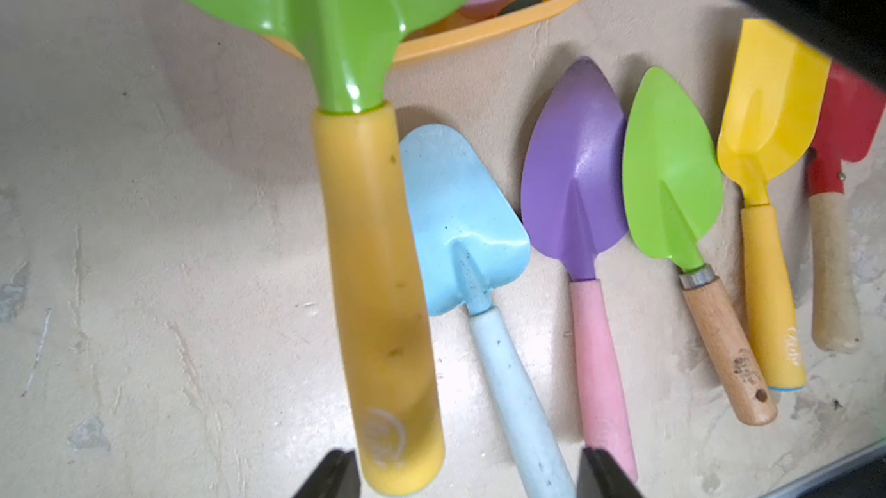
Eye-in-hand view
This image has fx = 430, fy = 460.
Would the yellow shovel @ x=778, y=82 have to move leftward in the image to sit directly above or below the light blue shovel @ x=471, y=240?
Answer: yes
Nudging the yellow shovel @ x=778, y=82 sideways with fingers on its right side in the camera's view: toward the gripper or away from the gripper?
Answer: toward the gripper
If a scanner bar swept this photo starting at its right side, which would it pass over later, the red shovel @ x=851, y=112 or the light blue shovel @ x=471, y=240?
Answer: the light blue shovel
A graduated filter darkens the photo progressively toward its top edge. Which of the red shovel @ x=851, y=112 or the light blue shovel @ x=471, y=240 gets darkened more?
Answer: the red shovel
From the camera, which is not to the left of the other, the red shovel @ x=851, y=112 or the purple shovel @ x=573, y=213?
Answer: the red shovel
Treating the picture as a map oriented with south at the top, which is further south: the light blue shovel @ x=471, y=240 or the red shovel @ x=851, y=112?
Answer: the red shovel
